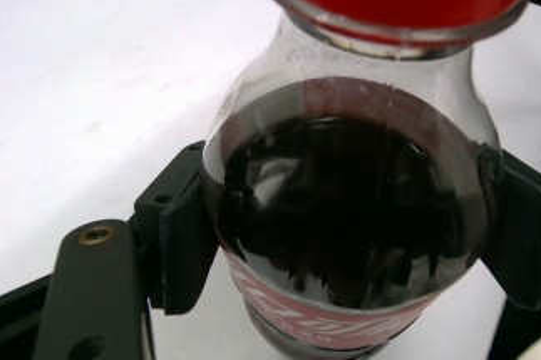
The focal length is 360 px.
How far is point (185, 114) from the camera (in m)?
0.263
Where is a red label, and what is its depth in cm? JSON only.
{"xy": [327, 329], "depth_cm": 8.4}
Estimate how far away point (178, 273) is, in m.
0.076
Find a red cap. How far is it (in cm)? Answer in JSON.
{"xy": [386, 0], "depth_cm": 4.8}
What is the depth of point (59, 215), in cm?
20.8
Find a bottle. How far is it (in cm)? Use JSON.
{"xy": [350, 154], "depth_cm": 6.6}
